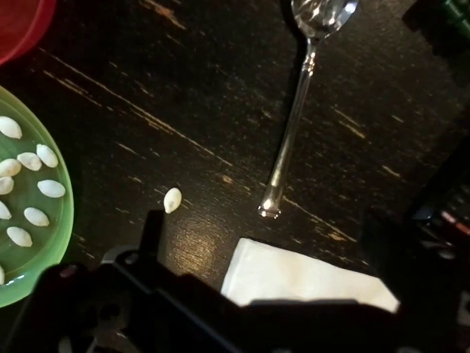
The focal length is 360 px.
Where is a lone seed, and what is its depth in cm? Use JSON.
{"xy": [173, 200], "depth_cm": 27.1}
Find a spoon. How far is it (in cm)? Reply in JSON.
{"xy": [295, 111], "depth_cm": 24.8}
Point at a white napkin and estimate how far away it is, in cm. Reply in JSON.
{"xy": [302, 279], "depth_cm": 28.4}
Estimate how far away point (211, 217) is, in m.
0.276
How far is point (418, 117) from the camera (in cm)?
25.2
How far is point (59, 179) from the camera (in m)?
0.266
